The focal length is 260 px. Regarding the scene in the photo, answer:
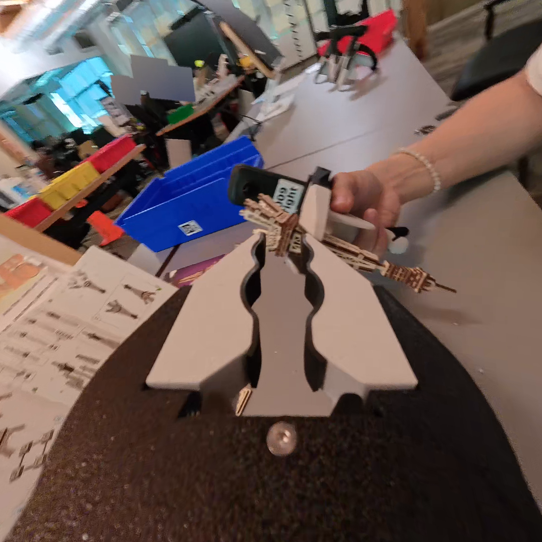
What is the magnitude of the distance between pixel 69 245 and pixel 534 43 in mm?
2792

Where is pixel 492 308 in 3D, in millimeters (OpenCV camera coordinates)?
(193, 32, 214)

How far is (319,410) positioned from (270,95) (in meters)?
1.23

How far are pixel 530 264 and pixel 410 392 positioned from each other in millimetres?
262

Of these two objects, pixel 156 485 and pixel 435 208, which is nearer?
pixel 156 485

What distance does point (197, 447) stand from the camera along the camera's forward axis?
51mm

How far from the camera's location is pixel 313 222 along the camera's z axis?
160 millimetres

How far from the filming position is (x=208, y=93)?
346.5 cm

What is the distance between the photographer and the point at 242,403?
0.26 m

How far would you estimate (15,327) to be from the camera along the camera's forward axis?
300 millimetres

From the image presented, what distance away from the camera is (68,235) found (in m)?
1.61

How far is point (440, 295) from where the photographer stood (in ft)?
0.80

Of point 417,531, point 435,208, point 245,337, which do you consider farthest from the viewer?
point 435,208

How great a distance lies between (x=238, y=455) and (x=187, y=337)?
0.04 metres

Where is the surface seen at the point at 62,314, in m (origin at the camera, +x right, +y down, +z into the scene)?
(-0.253, 0.052, 0.330)

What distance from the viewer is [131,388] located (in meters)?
0.07

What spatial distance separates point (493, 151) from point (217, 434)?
38.5cm

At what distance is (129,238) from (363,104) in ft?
10.17

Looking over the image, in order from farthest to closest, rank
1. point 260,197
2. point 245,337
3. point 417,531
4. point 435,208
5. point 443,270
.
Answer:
point 435,208, point 443,270, point 260,197, point 245,337, point 417,531

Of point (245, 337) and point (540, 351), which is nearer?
point (245, 337)

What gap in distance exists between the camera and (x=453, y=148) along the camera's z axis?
28.1cm

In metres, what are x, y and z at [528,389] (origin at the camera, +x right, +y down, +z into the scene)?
(0.180, 0.082, 0.172)
